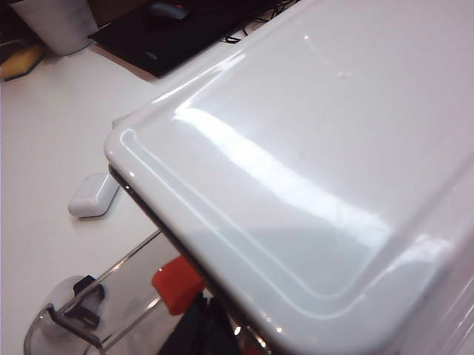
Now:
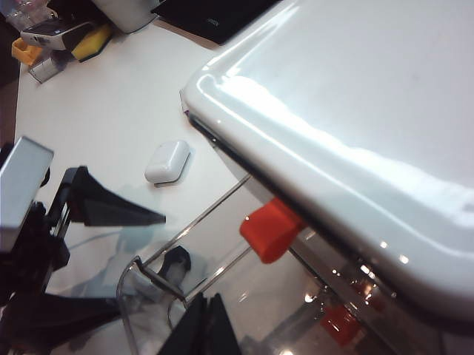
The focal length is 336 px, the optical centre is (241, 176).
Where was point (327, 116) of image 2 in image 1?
[231, 182]
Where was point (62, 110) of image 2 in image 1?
out of view
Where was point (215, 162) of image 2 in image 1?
hidden
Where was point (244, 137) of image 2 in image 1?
[156, 196]
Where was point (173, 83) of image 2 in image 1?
[107, 113]
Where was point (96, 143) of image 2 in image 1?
[15, 171]
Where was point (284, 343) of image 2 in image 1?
out of view
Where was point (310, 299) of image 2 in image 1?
hidden
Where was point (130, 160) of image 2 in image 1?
[53, 191]
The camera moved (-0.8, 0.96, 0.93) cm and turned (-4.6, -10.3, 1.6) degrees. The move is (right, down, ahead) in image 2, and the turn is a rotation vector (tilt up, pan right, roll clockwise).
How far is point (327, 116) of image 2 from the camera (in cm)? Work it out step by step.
In image 1: (231, 182)
Lens distortion: small
With the camera's turn undone = (231, 182) rotated by (4.6, 10.3, -1.6) degrees = (292, 154)
Shift in y = 154 − 116 = 38 px
Pixels from centre = 154 − 176 = -22 px
Depth = (focal length × move down − pixels from centre × move ahead) / shift = (336 × 0.96 − (-22) × 0.93) / 38 = (322.56 − (-20.46)) / 38 = 343.02 / 38 = 9.0 cm
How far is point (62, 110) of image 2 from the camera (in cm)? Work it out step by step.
In image 1: out of view, so can't triangulate
Depth by eye ≈ 69.0 cm
